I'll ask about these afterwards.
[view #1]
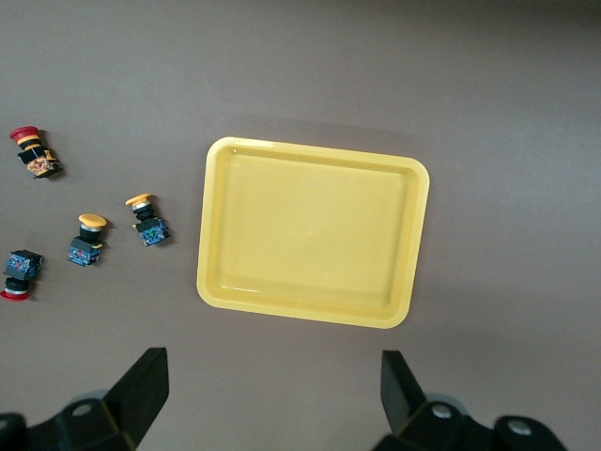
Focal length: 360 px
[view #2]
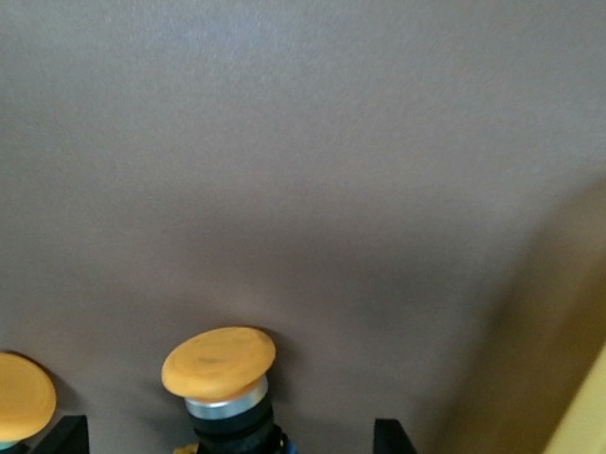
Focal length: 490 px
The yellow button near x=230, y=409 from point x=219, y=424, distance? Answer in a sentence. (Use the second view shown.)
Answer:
They're about 0.007 metres apart.
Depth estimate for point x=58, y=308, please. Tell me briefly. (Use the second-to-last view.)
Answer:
Roughly 0.616 metres from the viewpoint.
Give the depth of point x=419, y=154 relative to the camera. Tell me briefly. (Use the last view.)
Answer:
Looks like 0.164 metres.
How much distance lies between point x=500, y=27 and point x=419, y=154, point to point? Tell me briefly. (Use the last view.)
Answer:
roughly 0.044 metres
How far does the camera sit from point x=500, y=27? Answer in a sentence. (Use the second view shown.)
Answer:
That's 0.156 metres.
